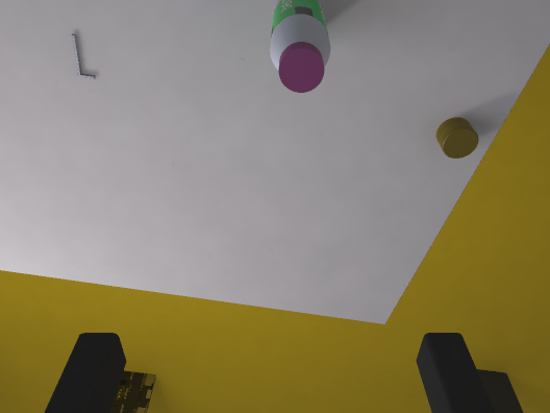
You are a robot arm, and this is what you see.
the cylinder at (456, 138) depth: 42.5cm
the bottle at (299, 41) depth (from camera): 28.4cm
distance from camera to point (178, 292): 62.3cm
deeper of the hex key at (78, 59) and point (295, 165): Point (295, 165)
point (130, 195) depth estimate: 51.3cm
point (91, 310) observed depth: 194.7cm
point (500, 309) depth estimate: 188.0cm
